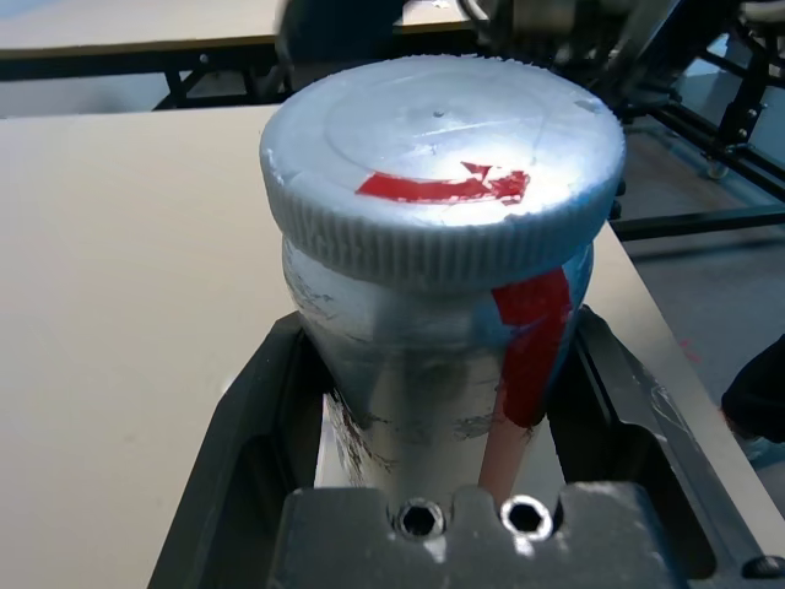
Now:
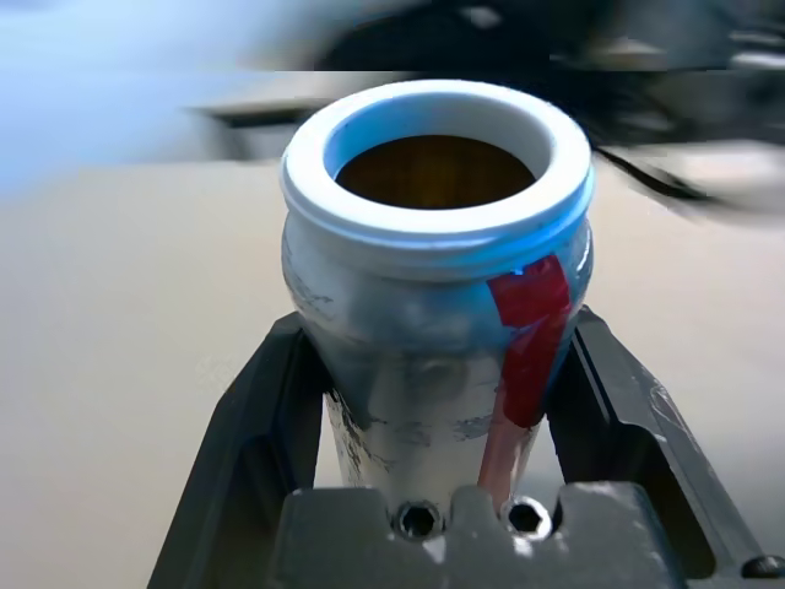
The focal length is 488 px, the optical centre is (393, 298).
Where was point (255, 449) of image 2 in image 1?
on the gripper
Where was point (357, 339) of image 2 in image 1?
on the gripper
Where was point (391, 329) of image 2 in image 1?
moved
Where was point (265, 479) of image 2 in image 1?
on the gripper
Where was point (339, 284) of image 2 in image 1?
moved
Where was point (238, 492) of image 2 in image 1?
on the gripper
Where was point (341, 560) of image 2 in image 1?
on the gripper
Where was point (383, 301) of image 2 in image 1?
moved
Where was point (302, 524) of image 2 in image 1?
on the gripper
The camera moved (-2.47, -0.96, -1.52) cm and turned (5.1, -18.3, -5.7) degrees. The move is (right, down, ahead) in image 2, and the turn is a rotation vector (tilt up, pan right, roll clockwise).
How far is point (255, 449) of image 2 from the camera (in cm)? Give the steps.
Match in image 1: it moves with the camera, so can't triangulate
Estimated depth ≈ 8.3 cm
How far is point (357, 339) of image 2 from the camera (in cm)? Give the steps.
Match in image 1: it moves with the camera, so can't triangulate
Estimated depth ≈ 8.2 cm
